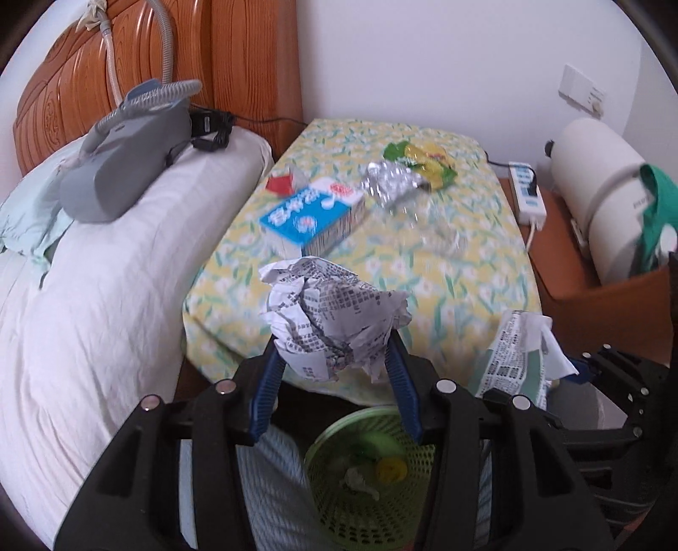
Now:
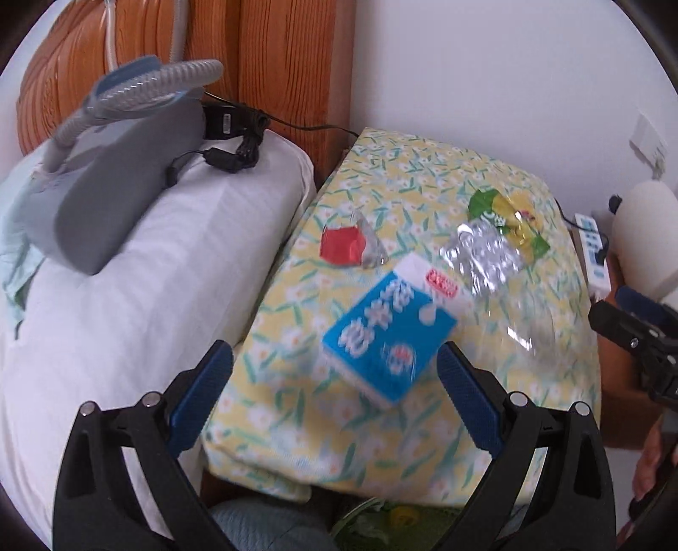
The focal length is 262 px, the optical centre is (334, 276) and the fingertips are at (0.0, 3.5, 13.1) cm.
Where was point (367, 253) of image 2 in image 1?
[298, 186]
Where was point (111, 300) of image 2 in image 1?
[130, 225]
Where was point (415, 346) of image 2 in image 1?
[317, 218]
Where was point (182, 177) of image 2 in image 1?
[177, 161]
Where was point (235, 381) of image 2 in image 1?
[208, 267]
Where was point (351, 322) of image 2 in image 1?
[277, 210]
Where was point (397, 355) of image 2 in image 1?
[304, 222]
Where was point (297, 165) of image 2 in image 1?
[258, 147]
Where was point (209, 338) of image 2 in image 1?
[194, 244]
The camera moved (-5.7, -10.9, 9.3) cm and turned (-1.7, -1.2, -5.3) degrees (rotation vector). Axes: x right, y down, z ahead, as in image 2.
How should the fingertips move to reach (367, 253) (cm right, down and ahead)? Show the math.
Same point in image 1: (298, 186)
Lens distortion: too large to triangulate
Estimated depth ≈ 21.6 cm
Right of the camera = (x - centre x) * depth / focal length = (367 - 334) * 21.6 / 262 = 2.7 cm
Down from the camera = (y - centre y) * depth / focal length = (253 - 276) * 21.6 / 262 = -1.9 cm
Offset = (right, down, depth) - fingertips = (2.7, -1.9, 21.6) - (0.0, 3.5, 13.1) = (2.7, -5.4, 8.5) cm
Between the fingers? no
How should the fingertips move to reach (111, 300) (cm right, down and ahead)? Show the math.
Same point in image 1: (130, 225)
Lens distortion: too large to triangulate
Estimated depth ≈ 14.9 cm
Right of the camera ≈ -17.6 cm
Down from the camera ≈ 1.9 cm
Offset = (right, down, depth) - fingertips = (-17.6, 1.9, 14.9) - (0.0, 3.5, 13.1) = (-17.6, -1.6, 1.8) cm
Between the fingers? no
